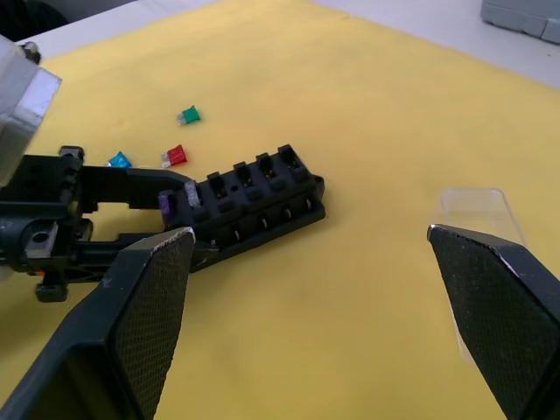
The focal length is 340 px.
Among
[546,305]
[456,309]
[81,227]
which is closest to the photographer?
[546,305]

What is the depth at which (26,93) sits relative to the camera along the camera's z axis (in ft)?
0.407

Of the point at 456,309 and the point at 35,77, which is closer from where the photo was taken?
the point at 456,309

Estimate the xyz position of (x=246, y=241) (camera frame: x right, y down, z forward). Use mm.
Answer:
(-18, 18, 195)

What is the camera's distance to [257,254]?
196 millimetres

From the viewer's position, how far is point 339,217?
20.7cm

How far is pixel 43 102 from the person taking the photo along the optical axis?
129 mm

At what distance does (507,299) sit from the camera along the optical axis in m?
0.068

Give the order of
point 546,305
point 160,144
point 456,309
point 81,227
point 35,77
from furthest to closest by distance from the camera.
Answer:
point 160,144 → point 81,227 → point 35,77 → point 456,309 → point 546,305

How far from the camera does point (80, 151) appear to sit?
0.610ft

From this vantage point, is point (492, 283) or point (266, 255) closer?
point (492, 283)

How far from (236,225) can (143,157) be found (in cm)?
12.0

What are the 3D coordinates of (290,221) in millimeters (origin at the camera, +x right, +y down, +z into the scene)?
(8, 7, 199)

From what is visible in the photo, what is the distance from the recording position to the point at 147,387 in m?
0.067

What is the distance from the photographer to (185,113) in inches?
11.47

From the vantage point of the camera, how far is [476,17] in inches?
14.68

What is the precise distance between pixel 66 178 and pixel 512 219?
0.237m

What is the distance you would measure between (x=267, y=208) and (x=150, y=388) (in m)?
0.131

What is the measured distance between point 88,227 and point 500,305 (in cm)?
19.3

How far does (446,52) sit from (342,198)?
222 millimetres

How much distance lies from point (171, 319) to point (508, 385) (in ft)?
0.244

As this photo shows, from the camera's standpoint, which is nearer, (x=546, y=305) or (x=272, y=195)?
(x=546, y=305)

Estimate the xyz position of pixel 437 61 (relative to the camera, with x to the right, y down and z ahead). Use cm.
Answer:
(15.2, -14.0, 31.8)
